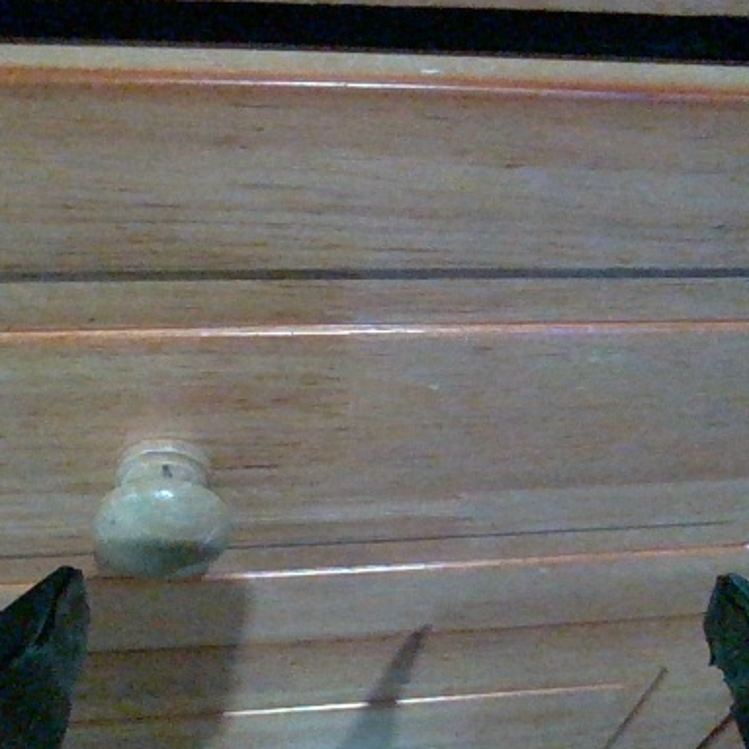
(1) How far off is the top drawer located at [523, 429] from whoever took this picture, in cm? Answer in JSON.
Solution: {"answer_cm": 14.6}
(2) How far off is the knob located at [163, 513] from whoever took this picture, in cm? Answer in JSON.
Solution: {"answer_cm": 13.1}
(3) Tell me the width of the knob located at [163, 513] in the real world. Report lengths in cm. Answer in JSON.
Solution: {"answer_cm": 2.2}
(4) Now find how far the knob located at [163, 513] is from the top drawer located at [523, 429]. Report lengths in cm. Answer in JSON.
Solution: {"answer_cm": 6.7}
